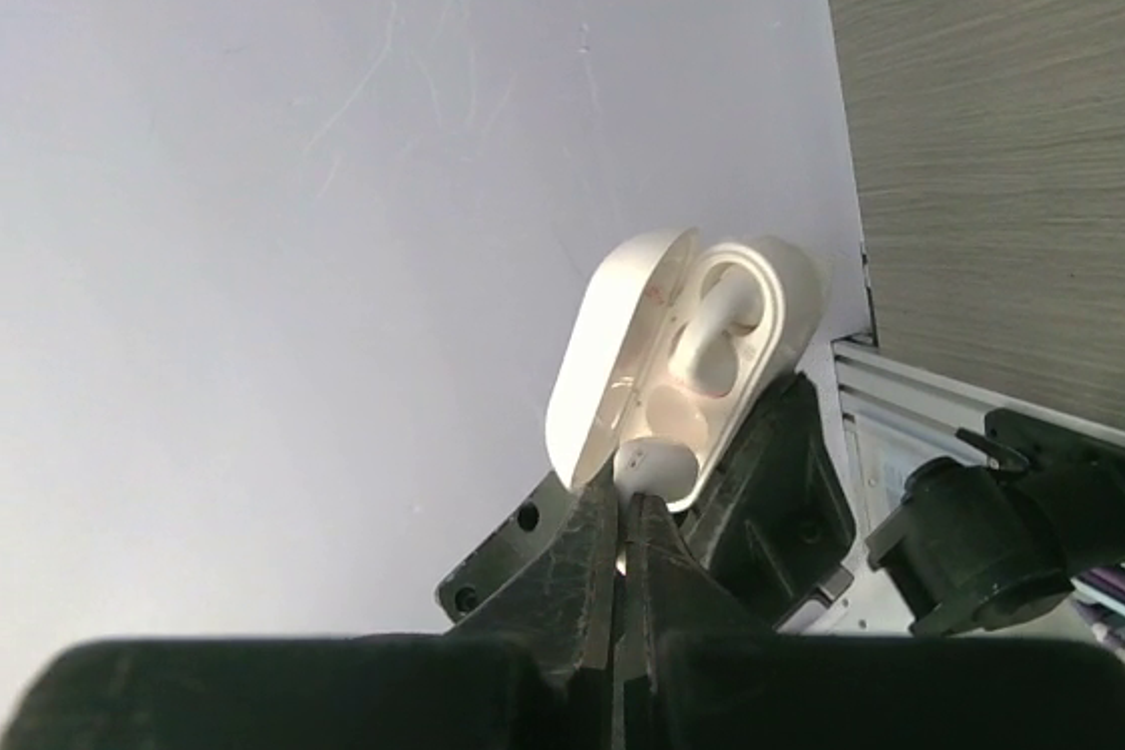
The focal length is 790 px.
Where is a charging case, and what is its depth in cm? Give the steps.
Location: (686, 331)
Edges: (574, 331), (759, 393)
Span in the image = sqrt((759 - 574)^2 + (393 - 331)^2) = 195 px
Real span: about 3.7 cm
Depth = focal length * real span / span in the image = 790 * 3.7 / 195 = 15.0 cm
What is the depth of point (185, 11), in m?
0.524
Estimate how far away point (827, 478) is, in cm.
19.7
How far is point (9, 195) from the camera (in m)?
0.522
